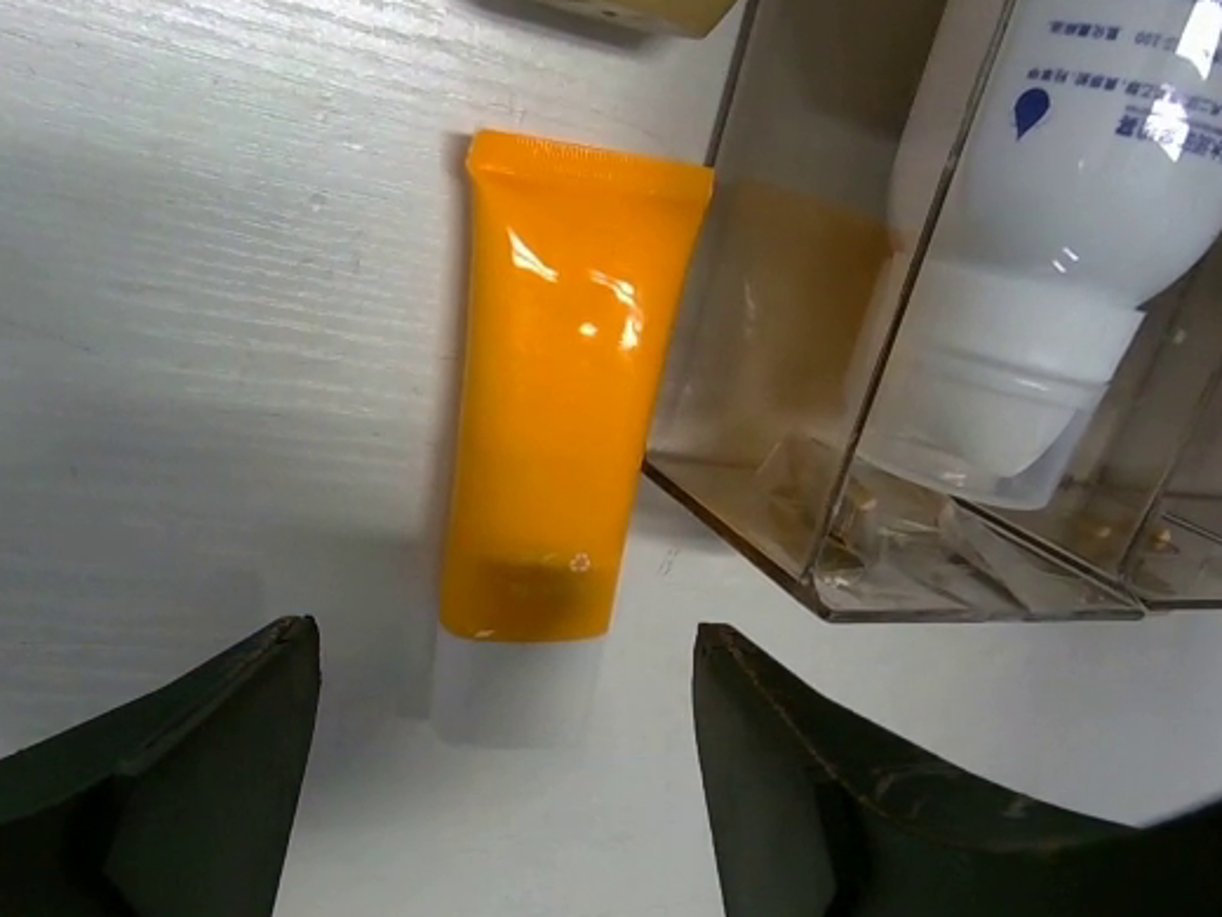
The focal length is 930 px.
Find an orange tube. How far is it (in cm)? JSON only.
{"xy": [586, 233], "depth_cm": 15.7}
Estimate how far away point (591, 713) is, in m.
0.222
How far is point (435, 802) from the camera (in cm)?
21.4
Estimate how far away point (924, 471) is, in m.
0.141
